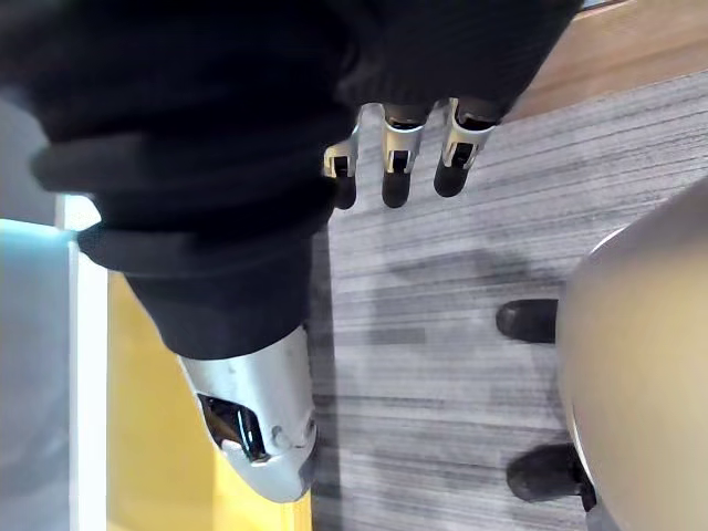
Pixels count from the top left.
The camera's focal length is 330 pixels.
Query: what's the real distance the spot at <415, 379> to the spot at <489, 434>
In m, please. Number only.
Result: 0.145
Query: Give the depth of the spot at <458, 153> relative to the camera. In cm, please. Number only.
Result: 14.8
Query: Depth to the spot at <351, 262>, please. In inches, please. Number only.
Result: 27.7
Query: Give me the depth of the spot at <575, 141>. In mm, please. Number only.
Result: 552
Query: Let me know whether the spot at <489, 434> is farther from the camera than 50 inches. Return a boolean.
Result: false
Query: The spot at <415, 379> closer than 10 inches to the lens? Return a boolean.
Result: false
